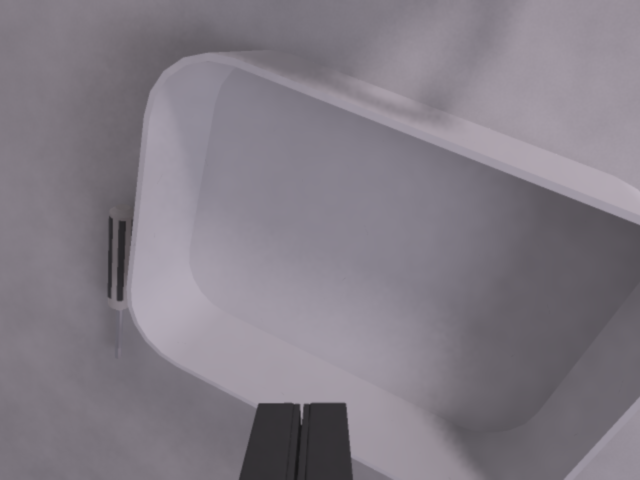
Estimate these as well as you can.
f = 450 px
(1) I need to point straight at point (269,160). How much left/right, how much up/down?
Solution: 2.4 centimeters to the left; 3.2 centimeters up
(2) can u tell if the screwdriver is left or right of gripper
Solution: Left
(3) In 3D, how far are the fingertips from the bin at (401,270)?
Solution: ~11.5 centimeters
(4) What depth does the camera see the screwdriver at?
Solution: ~26.7 centimeters
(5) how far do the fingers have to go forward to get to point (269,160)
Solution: ~12.9 centimeters
